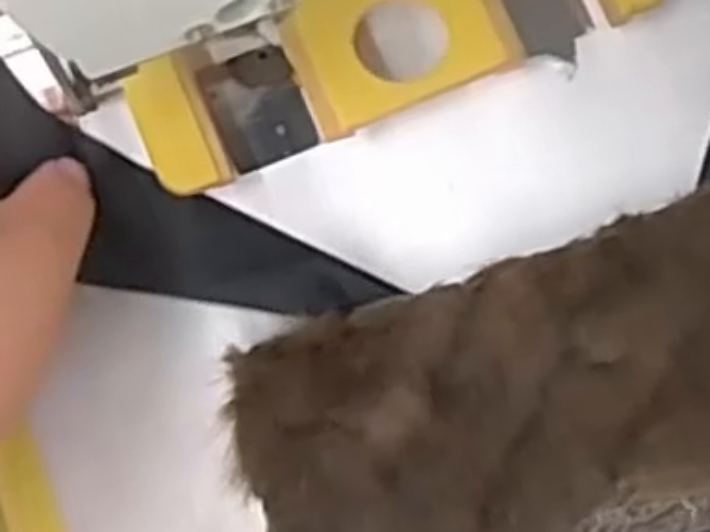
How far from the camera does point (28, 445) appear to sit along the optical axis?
0.377m

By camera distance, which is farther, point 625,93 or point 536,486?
point 625,93

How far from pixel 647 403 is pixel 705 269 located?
45 millimetres

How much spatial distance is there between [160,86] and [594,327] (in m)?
0.161

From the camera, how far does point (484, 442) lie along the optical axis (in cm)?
34.6

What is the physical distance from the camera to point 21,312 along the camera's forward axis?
324 millimetres

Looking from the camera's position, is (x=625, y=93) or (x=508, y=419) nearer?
(x=508, y=419)

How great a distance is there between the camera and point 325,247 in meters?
0.385

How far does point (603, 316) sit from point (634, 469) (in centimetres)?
4.9

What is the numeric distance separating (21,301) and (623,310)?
17.6 cm

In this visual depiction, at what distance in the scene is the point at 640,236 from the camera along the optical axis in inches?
13.65

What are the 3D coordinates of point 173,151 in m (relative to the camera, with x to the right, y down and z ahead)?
(-0.059, -0.038, 0.381)

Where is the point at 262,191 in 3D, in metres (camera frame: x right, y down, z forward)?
(-0.031, -0.025, 0.392)

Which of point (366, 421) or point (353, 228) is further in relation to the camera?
point (353, 228)

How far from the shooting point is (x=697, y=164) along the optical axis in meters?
0.378

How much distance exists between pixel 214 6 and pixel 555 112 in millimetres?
134

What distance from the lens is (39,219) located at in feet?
1.105

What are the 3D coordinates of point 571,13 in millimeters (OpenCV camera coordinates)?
(80, -93, 411)

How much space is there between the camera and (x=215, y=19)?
12.35 inches

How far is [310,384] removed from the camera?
35.1 centimetres

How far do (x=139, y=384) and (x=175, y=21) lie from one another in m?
0.125
